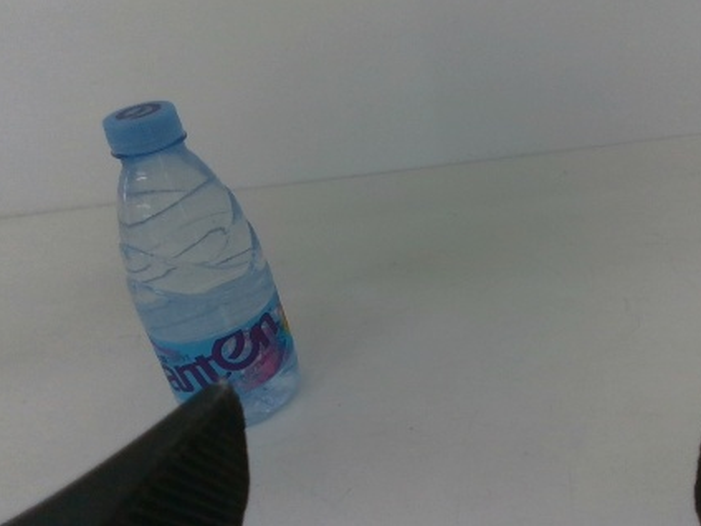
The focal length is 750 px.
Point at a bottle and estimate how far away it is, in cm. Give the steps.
Position in the image: (204, 291)
Opposite edges: (128, 108), (257, 422)
Size in the image = sqrt((257 - 128)**2 + (422 - 108)**2) = 339 px
Physical size ~ 16.5 cm
Depth = focal length * physical size / size in the image = 750 * 16.5 / 339 = 36.5 cm
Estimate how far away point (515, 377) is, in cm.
38.6
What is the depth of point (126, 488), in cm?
8.5
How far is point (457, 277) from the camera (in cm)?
48.3
